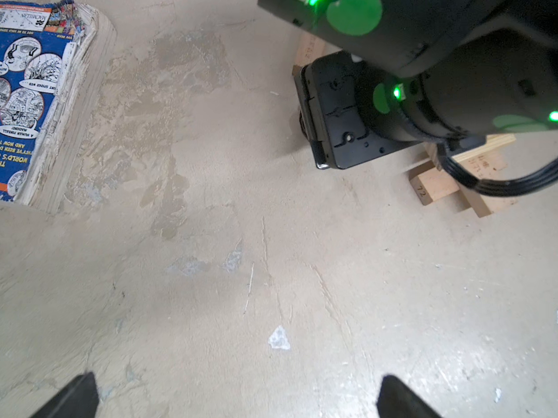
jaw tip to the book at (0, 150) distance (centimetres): 28.7
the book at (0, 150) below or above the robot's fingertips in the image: above
